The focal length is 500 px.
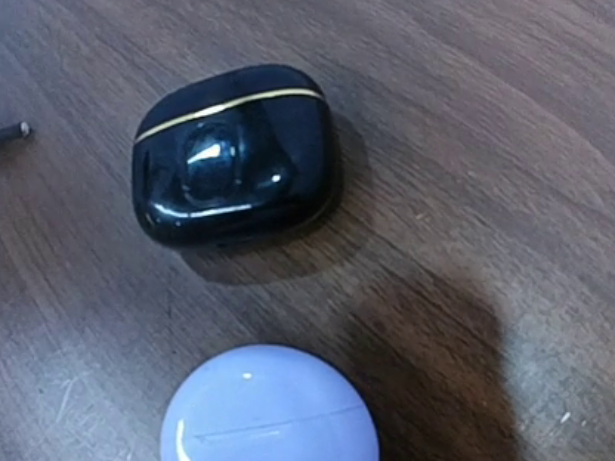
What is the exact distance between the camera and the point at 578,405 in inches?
3.81

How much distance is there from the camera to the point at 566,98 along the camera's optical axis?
4.67 inches

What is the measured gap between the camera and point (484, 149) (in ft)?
0.396

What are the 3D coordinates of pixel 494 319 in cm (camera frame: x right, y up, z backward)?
(4.3, -2.0, -10.8)

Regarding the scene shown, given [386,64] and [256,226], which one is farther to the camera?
[386,64]

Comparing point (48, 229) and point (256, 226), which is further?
point (48, 229)

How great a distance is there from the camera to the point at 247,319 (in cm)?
12.5

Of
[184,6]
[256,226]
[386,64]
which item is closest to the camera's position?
[256,226]

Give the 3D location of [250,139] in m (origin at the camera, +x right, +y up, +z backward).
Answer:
(-0.013, 0.021, -0.112)

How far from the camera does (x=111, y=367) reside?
5.19 inches

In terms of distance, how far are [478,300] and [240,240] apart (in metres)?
0.057

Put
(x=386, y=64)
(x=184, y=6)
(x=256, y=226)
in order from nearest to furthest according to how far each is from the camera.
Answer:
(x=256, y=226)
(x=386, y=64)
(x=184, y=6)

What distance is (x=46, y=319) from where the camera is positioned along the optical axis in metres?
0.144

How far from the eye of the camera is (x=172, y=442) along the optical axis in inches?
3.92

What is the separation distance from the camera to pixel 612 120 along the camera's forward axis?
0.113 meters

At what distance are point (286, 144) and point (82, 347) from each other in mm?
86

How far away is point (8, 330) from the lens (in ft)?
0.484

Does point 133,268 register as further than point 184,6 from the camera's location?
No

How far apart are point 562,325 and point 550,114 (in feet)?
0.180

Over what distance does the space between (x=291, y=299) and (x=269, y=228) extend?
0.067ft

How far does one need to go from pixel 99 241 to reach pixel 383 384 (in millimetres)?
94

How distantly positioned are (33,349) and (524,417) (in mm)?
144

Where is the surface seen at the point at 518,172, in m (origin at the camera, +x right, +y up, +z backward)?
(0.052, 0.015, -0.117)
